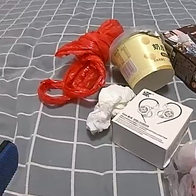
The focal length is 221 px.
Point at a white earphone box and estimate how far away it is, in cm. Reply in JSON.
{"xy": [151, 124], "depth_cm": 23.1}
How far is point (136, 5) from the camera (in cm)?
56.4
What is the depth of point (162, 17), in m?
0.504
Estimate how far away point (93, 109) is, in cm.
29.5
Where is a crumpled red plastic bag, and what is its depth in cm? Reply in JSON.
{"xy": [85, 71], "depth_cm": 31.0}
